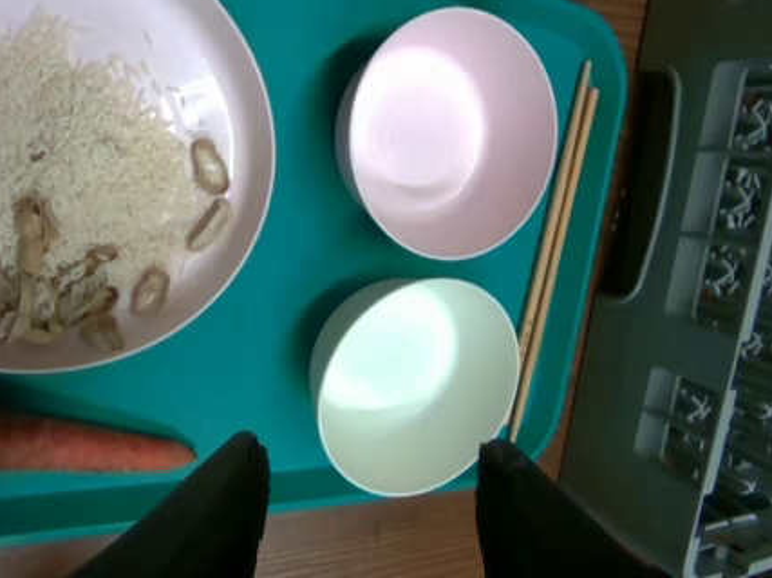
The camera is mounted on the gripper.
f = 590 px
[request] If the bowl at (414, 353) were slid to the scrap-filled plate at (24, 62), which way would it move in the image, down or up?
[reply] Up
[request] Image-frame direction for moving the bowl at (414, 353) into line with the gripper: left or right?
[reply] Left
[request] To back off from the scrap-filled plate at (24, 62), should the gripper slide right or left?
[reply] Right
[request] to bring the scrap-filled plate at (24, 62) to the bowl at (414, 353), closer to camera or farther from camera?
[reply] Farther
